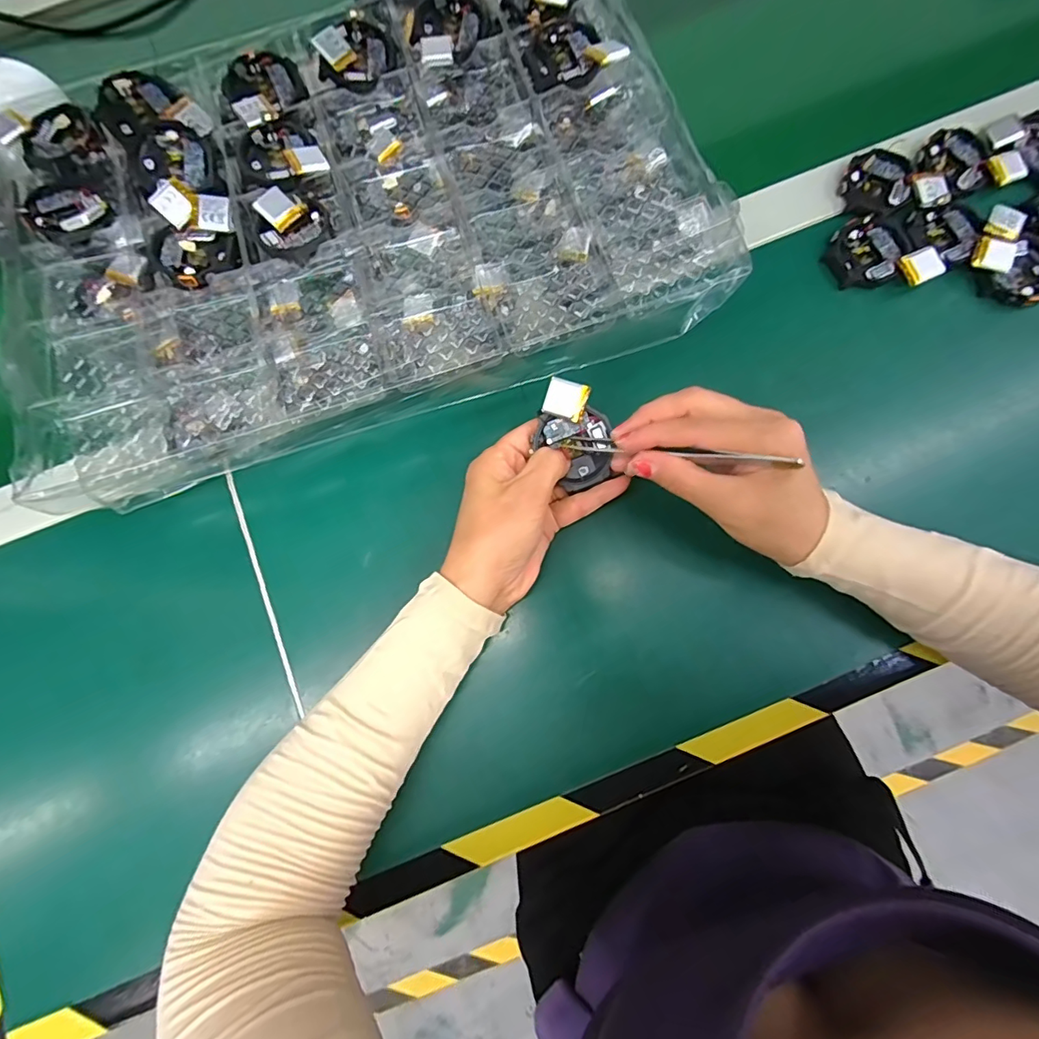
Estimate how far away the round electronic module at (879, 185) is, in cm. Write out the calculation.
Opposite edges: (837, 188), (912, 188)
Real span ≈ 5.3 cm
Span in pixels = 912 - 837 = 75 px
Focal length ≈ 490 px
Distance from the camera = focal length · real span / span in pixels = 490 · 5.3 / 75 = 34.6 cm
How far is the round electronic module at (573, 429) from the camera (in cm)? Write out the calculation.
Opposite edges: (569, 381), (570, 495)
Real span ≈ 6.7 cm
Span in pixels = √((570 - 569)² + (495 - 381)²) = 114 px
Distance from the camera = focal length · real span / span in pixels = 490 · 6.7 / 114 = 28.8 cm
